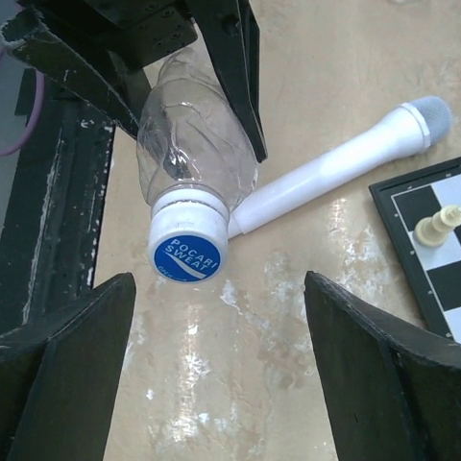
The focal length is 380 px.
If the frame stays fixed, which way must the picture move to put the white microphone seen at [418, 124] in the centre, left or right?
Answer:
Left
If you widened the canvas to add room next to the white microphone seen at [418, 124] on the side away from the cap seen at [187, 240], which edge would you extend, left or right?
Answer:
Right
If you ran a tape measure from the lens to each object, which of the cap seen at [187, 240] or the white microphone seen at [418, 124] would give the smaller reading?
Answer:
The cap
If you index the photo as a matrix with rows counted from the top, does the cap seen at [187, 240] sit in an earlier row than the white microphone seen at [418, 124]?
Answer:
No
